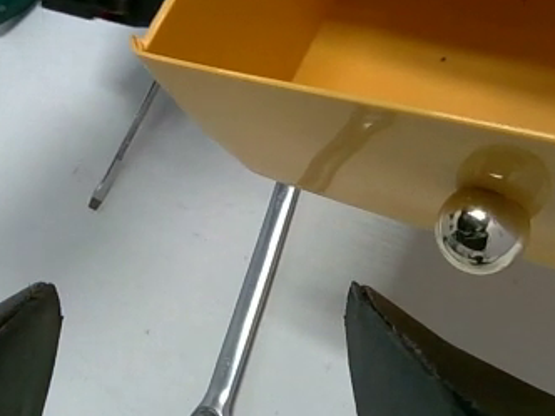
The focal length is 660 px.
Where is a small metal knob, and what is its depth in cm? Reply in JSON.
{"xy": [483, 231], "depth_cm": 16.1}
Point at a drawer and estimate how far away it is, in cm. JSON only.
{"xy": [405, 24], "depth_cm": 24.6}
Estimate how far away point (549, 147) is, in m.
0.133
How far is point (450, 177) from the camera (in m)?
0.170
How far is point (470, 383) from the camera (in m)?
0.089
